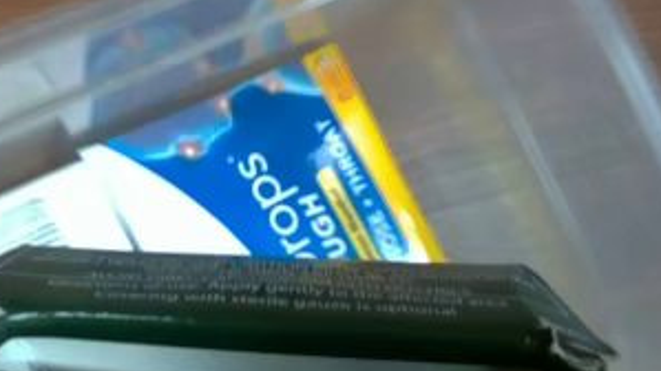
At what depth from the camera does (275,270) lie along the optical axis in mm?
71

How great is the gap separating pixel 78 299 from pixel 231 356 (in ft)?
0.048

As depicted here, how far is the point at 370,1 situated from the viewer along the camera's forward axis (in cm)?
25.9

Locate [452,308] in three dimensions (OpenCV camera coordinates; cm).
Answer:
(1.1, 1.1, 6.5)

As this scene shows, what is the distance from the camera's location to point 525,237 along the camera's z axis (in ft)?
0.868

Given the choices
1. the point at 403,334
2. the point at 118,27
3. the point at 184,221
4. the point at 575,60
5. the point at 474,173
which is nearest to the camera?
the point at 403,334

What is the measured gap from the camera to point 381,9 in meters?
0.260

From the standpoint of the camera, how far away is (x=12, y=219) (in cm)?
15.4

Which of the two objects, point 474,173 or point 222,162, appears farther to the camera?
point 474,173

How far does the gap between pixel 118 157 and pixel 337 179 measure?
0.189 ft

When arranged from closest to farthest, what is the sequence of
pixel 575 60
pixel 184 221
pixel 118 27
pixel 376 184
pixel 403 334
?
pixel 403 334
pixel 184 221
pixel 376 184
pixel 118 27
pixel 575 60

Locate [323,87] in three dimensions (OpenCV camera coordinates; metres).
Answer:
(-0.002, -0.027, 0.201)

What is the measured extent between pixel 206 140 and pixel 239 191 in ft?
0.050

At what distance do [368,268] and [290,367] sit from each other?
17 mm

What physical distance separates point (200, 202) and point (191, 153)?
0.51 inches

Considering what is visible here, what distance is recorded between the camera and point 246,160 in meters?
0.184

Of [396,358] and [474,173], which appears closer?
[396,358]

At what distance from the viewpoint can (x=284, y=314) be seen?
61 millimetres

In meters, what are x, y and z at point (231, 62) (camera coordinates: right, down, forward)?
(-0.032, -0.039, 0.232)

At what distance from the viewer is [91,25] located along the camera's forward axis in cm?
21.6

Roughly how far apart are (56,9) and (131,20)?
0.87 inches

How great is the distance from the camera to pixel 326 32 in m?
0.249
